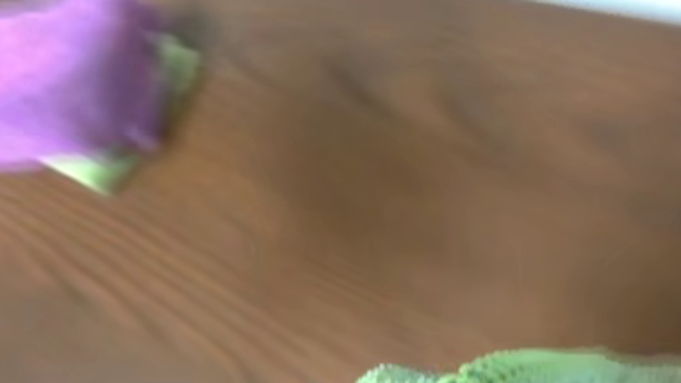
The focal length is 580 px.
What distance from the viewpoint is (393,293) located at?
1.250 feet

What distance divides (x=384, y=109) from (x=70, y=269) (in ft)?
0.91

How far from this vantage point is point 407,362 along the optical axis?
1.175 ft

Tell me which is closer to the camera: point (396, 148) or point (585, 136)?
point (585, 136)

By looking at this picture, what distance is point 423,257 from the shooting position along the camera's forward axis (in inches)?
15.20

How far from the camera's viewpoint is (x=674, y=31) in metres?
0.41

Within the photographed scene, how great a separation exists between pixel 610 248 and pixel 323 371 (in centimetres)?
19.8

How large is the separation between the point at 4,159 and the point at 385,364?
33.8 centimetres

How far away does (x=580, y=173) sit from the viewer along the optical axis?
38.1 cm

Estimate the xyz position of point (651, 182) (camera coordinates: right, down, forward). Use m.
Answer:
(0.200, -0.006, 0.365)

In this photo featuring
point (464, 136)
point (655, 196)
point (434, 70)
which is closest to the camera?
point (655, 196)

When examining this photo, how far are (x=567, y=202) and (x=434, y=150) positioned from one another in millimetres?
100

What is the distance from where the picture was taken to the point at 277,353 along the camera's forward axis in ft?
1.26

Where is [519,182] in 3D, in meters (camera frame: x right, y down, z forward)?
(0.122, -0.006, 0.390)

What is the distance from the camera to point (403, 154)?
1.396ft

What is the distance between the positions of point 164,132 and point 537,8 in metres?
0.32

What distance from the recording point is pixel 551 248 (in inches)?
14.35

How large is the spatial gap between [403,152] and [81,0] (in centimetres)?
27.6

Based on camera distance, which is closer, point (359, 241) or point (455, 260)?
point (455, 260)

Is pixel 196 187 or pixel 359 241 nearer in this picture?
pixel 359 241

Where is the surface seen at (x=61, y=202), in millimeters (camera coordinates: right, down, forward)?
(-236, 10, 497)

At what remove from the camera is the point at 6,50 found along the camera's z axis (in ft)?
1.49

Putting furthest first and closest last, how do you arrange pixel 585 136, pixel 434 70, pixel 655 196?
1. pixel 434 70
2. pixel 585 136
3. pixel 655 196
